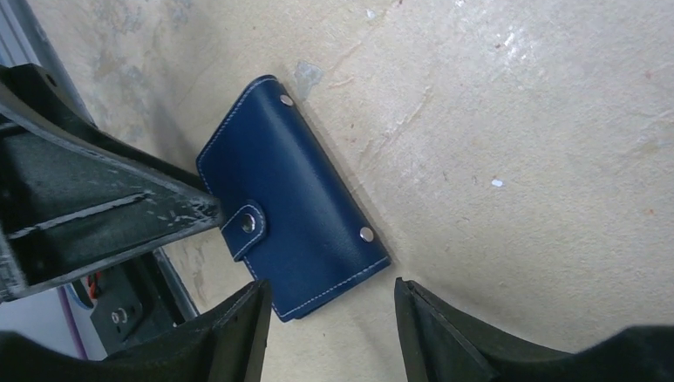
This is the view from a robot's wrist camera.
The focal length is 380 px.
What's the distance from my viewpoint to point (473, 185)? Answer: 14.2 cm
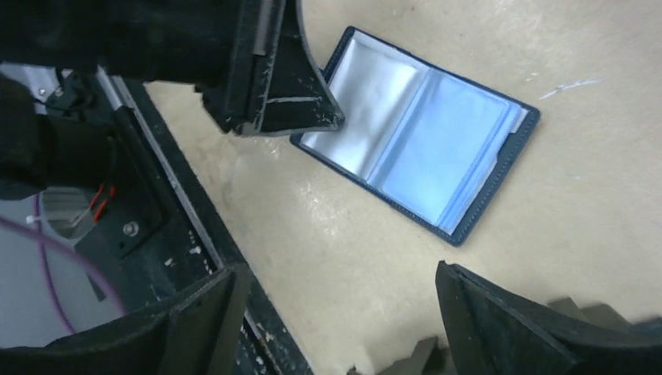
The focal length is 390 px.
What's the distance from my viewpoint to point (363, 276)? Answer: 29.7 cm
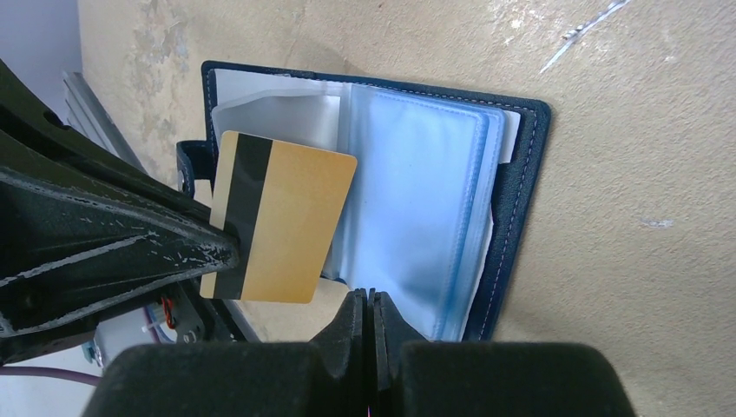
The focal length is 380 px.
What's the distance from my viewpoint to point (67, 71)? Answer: 47.6 cm
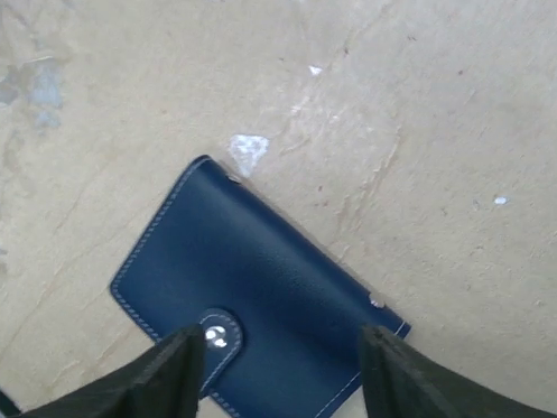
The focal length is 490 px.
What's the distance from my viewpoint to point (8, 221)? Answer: 24.9 cm
